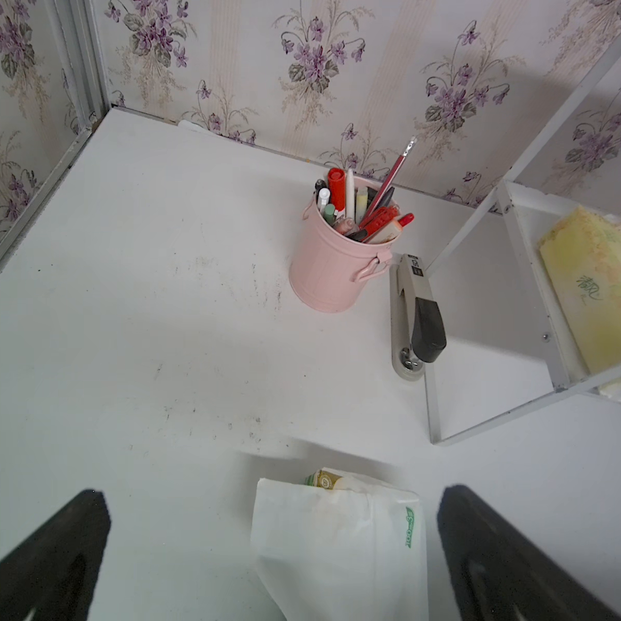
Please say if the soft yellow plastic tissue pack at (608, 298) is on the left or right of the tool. right
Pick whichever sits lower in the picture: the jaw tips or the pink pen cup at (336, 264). the jaw tips
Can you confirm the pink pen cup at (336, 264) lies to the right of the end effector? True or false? true
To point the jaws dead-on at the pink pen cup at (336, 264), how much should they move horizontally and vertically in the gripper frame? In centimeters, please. right: 6.0 centimeters and down: 3.5 centimeters
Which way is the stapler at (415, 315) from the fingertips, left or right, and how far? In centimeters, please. right: 15.1 centimeters
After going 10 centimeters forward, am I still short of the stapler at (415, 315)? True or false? true
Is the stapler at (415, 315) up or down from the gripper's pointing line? down
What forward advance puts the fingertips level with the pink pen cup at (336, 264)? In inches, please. about 10.6 inches
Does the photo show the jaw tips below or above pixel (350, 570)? above
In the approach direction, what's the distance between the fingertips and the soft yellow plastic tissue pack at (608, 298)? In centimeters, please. about 13.5 centimeters
